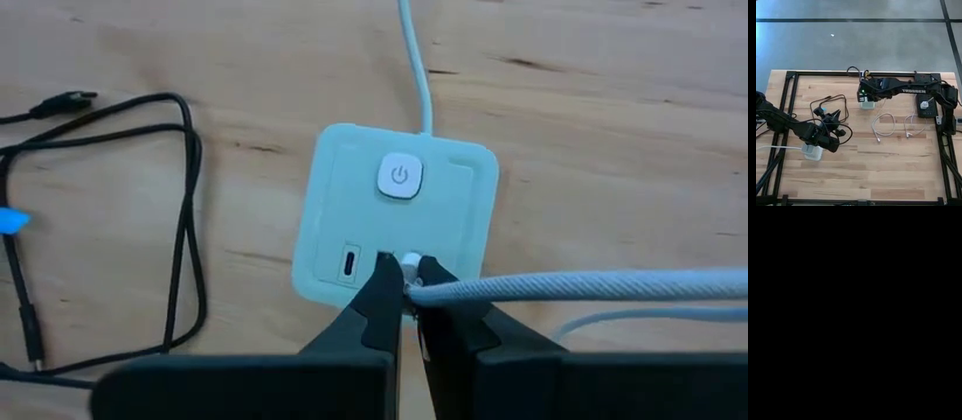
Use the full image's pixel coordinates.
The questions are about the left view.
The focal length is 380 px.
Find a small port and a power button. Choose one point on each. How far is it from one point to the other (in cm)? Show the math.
Small port: at (349, 263), depth ≈ 13.5 cm
Power button: at (399, 178), depth ≈ 13.1 cm
Offset across the image ≈ 3.5 cm
Depth offset = 13.5 − 13.1 = 0.4 cm
Distance = √(offset across the image² + depth offset²) = √(3.5² + 0.4²) = 3.5 cm
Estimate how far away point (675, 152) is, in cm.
19.5
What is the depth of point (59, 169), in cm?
25.7
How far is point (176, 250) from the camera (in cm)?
23.6
